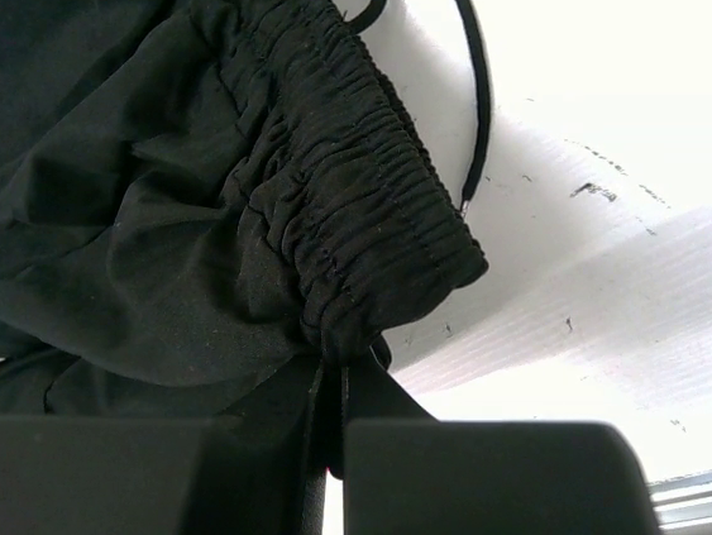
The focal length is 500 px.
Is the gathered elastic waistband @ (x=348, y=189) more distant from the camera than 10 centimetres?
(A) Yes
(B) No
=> A
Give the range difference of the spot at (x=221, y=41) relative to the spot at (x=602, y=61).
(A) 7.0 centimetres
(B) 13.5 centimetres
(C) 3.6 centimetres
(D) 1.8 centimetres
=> C
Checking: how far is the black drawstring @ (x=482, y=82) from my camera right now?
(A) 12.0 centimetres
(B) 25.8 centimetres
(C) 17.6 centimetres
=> C
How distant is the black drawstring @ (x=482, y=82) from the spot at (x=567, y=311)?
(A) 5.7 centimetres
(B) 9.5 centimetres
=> B
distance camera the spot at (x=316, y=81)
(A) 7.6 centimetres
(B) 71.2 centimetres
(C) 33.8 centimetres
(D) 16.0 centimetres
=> D
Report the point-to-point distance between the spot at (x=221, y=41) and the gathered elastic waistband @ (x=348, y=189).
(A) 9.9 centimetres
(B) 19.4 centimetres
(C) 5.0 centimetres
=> A
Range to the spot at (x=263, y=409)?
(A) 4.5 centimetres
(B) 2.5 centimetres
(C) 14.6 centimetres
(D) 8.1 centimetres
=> D
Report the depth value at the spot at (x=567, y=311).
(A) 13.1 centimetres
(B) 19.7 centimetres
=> B
